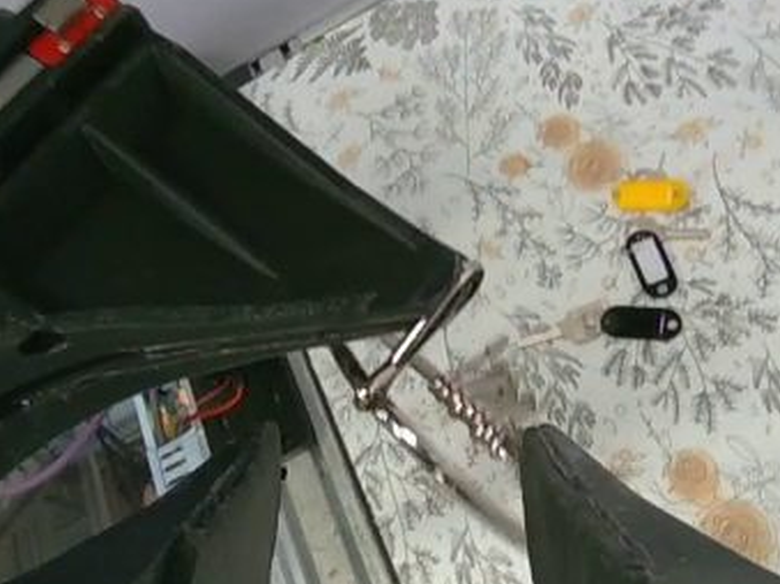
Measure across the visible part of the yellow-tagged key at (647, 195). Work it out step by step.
Physical span ≈ 4.8 cm
Edges: (613, 195), (689, 195)
Span in the image = 689 - 613 = 76 px
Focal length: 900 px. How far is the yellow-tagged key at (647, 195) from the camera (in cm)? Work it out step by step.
Depth = focal length · physical span / span in the image = 900 · 4.8 / 76 = 56.8 cm
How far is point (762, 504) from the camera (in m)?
0.487
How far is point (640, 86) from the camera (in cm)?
62.5
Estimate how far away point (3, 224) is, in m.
0.172
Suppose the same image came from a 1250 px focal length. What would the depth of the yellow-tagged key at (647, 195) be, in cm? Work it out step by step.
Depth = focal length · physical span / span in the image = 1250 · 4.8 / 76 = 78.9 cm
